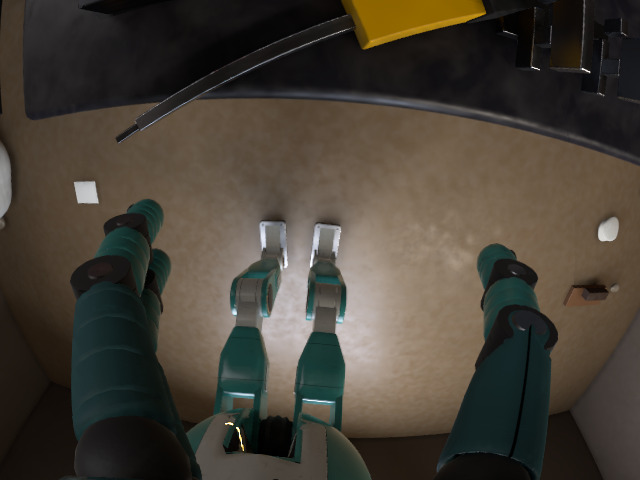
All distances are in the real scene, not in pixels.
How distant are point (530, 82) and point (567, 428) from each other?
2.889 m

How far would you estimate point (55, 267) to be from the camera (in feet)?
4.407

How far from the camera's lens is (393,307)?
138.2cm

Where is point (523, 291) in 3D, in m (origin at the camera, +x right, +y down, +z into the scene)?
(0.066, 0.017, 0.090)

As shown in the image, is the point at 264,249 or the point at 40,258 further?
the point at 40,258

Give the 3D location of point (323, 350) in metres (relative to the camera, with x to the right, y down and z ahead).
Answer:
(0.008, 0.255, 0.722)

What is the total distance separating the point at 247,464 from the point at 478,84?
530mm

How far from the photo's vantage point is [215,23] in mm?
242

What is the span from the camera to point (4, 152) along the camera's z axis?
0.952 metres

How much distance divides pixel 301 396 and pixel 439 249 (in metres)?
0.843

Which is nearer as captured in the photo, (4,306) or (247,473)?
(247,473)

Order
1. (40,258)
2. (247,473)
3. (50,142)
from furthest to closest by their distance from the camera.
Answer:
(40,258) > (50,142) > (247,473)

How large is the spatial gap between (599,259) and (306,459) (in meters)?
1.731

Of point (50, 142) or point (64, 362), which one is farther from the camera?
point (64, 362)

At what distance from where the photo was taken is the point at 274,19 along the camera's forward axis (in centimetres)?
24.2

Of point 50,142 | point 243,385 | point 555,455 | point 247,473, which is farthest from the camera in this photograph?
point 555,455

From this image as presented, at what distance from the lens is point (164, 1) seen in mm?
227

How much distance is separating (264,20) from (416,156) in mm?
931

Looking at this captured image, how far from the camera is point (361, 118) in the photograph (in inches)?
40.54

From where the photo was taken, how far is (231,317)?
4.682 ft

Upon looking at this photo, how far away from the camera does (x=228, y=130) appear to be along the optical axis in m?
1.053

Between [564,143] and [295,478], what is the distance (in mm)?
1415

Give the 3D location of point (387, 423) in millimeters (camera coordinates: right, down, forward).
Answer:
(433, 1176, 1825)
